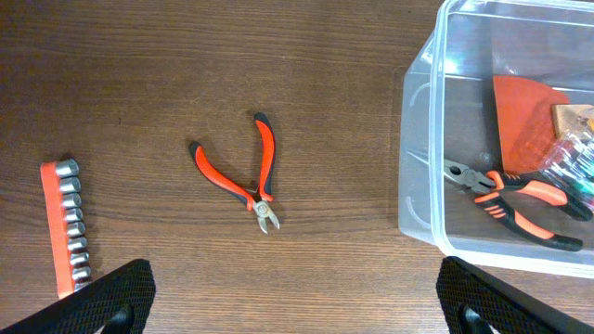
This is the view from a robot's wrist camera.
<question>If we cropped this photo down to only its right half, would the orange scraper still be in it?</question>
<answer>yes</answer>
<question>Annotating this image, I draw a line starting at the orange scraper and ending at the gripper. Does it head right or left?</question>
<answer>left</answer>
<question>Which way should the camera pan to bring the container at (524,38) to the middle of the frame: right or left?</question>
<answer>right</answer>
